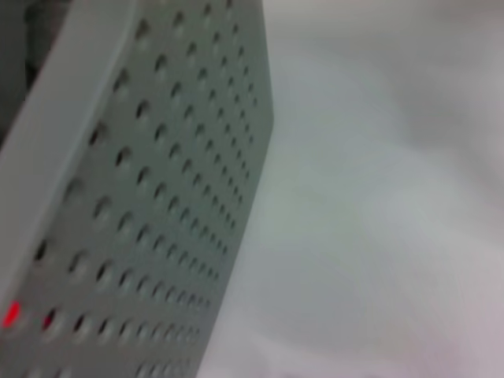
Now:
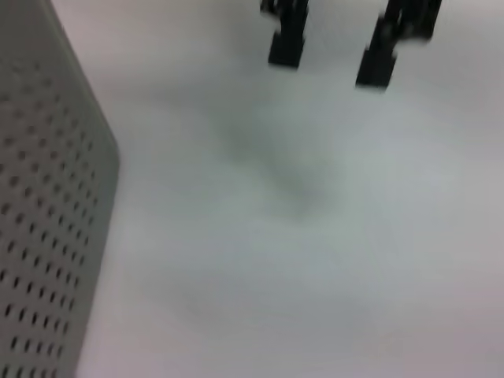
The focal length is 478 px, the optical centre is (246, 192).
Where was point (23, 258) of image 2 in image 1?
[162, 261]
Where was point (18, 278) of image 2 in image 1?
[154, 288]
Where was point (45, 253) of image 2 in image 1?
[186, 251]
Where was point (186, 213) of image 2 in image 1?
[346, 202]
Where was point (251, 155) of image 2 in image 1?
[444, 137]
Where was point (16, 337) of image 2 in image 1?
[140, 365]
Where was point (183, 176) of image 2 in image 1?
[346, 153]
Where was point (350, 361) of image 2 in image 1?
out of view
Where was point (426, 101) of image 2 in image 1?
out of view
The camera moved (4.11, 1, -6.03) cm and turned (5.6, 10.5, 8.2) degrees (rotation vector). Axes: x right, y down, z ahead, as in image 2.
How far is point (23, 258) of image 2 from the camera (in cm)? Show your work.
In image 1: (162, 261)
Lens distortion: small
With the camera's turn undone = (162, 261) rotated by (-5.6, -10.5, -8.2) degrees = (80, 333)
Shift in y = 333 - 258 = 75 px
Pixels from centre = 333 - 192 = 141 px
Depth = (focal length * move down - pixels from centre * move ahead) / shift = (478 * 1 - 141 * (-6.03)) / 75 = (478 - (-850.23)) / 75 = 1328.23 / 75 = 17.7 cm
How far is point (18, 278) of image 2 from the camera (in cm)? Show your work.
In image 1: (154, 288)
Lens distortion: small
With the camera's turn undone = (154, 288) rotated by (-5.6, -10.5, -8.2) degrees = (75, 364)
Shift in y = 364 - 278 = 86 px
Pixels from centre = 364 - 192 = 172 px
Depth = (focal length * move down - pixels from centre * move ahead) / shift = (478 * 1 - 172 * (-6.03)) / 86 = (478 - (-1037.16)) / 86 = 1515.16 / 86 = 17.6 cm
